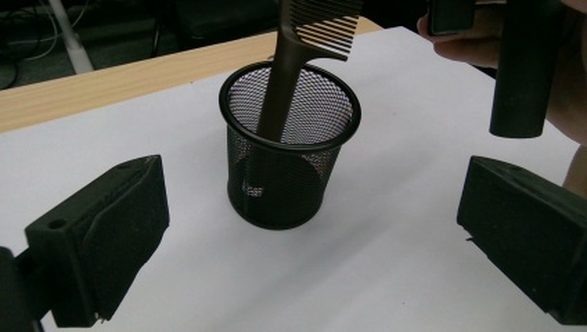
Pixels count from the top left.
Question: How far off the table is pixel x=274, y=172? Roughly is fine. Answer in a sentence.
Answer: Its height is 7 centimeters.

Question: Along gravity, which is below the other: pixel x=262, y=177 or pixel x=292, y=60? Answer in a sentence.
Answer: Pixel x=262, y=177 is lower.

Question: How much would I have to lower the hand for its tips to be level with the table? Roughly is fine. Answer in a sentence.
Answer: The drop is 13 centimeters.

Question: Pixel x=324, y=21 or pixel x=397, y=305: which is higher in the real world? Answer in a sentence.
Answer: It's pixel x=324, y=21.

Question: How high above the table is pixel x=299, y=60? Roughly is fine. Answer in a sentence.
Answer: It's 12 centimeters up.

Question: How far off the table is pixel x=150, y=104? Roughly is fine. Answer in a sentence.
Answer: Its height is 0 centimeters.

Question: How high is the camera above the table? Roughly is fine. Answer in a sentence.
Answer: The camera is at 22 centimeters.

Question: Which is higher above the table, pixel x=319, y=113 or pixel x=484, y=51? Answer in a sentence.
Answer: It's pixel x=484, y=51.

